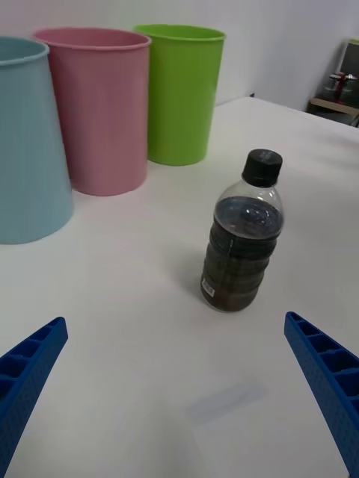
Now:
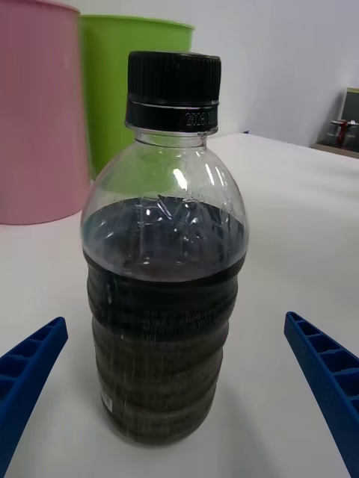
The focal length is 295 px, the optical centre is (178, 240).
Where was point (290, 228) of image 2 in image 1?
[290, 194]
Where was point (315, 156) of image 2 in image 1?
[311, 123]
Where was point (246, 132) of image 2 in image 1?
[252, 95]
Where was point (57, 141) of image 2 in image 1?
[133, 137]
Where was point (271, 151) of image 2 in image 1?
[275, 118]
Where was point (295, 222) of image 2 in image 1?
[294, 188]
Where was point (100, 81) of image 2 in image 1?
[155, 83]
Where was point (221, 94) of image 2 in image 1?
[233, 64]
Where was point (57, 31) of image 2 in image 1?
[141, 63]
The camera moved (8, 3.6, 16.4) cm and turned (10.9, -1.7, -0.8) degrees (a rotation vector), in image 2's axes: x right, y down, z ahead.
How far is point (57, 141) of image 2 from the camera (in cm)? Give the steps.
Same point in image 1: (133, 137)
Lens distortion: small
Without the rotation = (133, 137) rotated by (-10.9, 1.7, 0.8) degrees = (145, 196)
Shift in x = 145 − 57 = 88 px
Pixels from centre = 145 − 178 = -33 px
Depth = (focal length × move right − pixels from centre × move ahead) / shift = (295 × 8 − (-33) × 16.4) / 88 = (2360 − (-541.2)) / 88 = 2901.2 / 88 = 33.0 cm
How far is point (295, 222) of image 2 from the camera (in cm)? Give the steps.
Same point in image 1: (294, 188)
Lens distortion: small
Without the rotation = (294, 188) rotated by (-10.9, 1.7, 0.8) degrees = (303, 246)
Shift in y = 246 − 222 = 24 px
Pixels from centre = 246 − 240 = 6 px
Depth = (focal length × move down − pixels from centre × move ahead) / shift = (295 × 3.6 − 6 × 16.4) / 24 = (1062 − 98.4) / 24 = 963.6 / 24 = 40.1 cm
